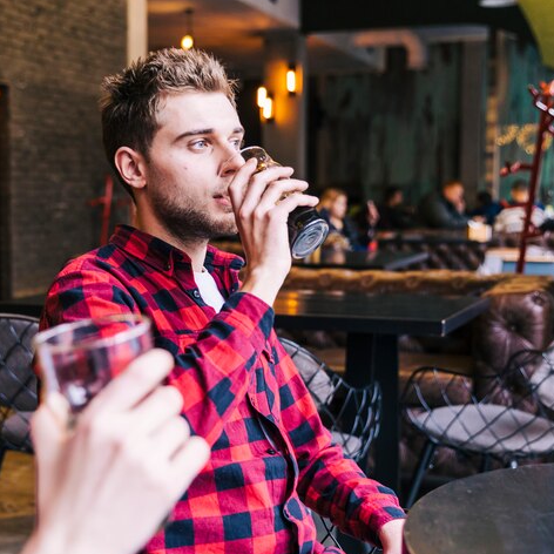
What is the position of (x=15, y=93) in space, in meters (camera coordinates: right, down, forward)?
(-2.17, -1.52, 7.37)

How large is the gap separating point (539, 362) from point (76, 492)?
2.18 meters

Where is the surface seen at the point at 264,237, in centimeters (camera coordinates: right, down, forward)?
(-2, -5, 108)

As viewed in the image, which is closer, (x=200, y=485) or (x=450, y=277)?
(x=200, y=485)

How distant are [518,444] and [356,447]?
18.7 inches

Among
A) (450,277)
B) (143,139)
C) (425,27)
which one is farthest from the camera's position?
(425,27)

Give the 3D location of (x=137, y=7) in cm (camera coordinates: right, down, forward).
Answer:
(-137, -266, 872)

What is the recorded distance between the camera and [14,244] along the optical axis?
7394mm

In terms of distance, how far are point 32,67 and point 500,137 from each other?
340 inches

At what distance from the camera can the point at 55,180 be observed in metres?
7.94

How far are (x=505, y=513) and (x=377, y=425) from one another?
142cm

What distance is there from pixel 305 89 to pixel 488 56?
4.41 metres

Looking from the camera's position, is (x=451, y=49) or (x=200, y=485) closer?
(x=200, y=485)

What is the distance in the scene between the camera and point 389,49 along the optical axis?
613 inches

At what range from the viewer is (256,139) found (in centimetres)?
1567

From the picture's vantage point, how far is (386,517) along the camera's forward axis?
50.5 inches

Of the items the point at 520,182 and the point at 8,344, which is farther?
the point at 520,182

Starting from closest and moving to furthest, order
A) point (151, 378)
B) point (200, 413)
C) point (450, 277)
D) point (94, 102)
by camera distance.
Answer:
point (151, 378), point (200, 413), point (450, 277), point (94, 102)

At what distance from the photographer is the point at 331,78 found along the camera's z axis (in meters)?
16.0

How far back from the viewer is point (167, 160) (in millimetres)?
1414

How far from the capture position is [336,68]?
15377 millimetres

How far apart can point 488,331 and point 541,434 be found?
85 centimetres

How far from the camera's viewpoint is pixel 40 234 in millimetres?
7748
